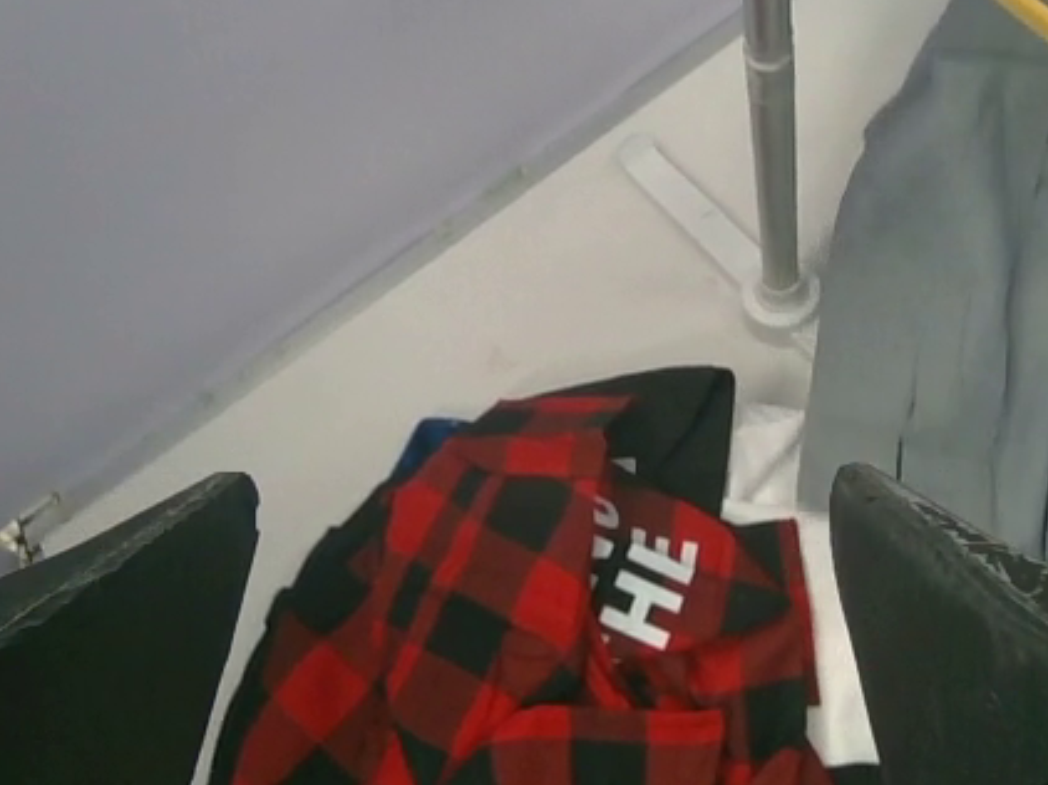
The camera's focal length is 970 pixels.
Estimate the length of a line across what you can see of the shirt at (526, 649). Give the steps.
Real span: about 31.1 cm
Edge pixels: (260, 651), (811, 648)
Span in the image = sqrt((811 - 260)^2 + (651 - 648)^2) = 551 px
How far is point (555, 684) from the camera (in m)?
0.483
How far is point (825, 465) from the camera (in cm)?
51.2
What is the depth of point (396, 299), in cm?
78.6
